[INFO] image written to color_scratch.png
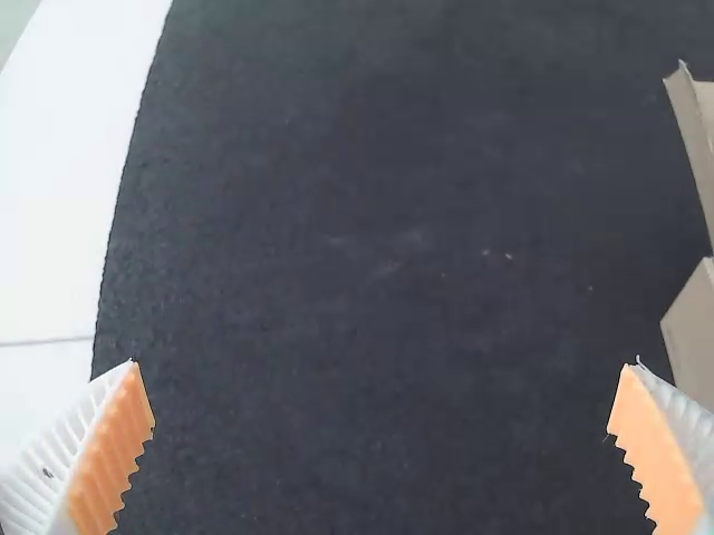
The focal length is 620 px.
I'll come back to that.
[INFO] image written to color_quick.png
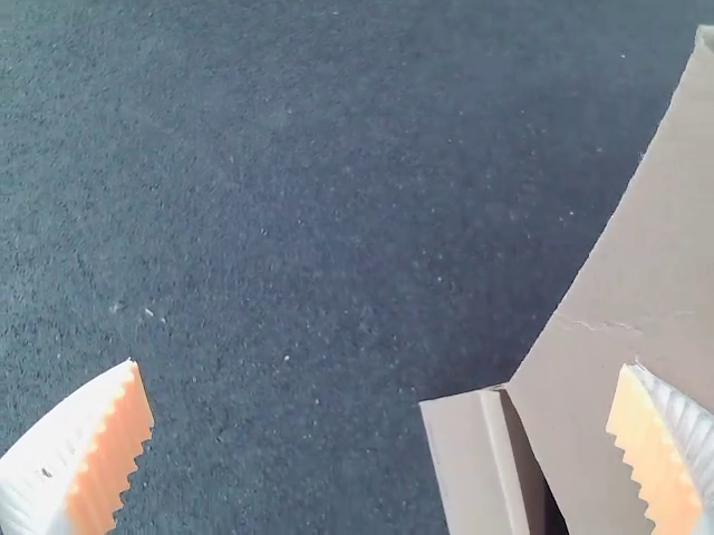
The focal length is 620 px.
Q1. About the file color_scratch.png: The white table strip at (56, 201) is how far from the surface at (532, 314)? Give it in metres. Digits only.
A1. 0.420

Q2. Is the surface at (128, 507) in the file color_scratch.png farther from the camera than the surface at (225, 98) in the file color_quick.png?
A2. Yep.

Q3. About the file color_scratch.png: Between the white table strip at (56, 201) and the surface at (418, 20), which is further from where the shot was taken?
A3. surface at (418, 20)

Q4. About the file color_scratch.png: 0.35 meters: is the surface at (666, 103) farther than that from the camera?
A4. Yep.

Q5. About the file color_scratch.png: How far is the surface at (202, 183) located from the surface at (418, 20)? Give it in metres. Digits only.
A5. 0.278

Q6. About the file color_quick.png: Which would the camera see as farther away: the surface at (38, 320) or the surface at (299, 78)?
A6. surface at (299, 78)

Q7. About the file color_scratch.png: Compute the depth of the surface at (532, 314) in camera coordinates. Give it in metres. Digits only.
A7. 0.404

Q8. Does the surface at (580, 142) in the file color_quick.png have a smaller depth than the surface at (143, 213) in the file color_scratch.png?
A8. Yep.

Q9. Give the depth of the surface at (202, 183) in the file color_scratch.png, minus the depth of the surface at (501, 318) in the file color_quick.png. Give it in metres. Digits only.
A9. 0.198

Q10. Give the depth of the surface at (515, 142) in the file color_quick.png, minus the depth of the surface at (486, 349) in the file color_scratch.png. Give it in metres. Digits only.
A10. -0.094

